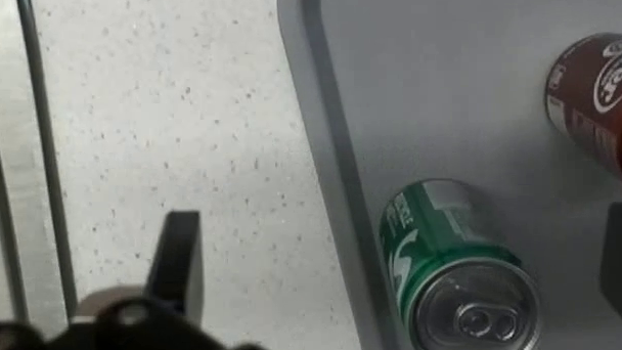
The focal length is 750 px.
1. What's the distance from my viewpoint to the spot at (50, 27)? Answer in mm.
About 367 millimeters.
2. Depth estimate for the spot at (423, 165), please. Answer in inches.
About 15.3 inches.
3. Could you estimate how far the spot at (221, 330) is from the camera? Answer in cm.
About 41.7 centimeters.
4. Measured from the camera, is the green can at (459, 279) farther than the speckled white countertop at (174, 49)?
No.
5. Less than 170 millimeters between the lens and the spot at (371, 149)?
No.
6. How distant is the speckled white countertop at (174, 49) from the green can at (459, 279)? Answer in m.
About 0.180 meters.
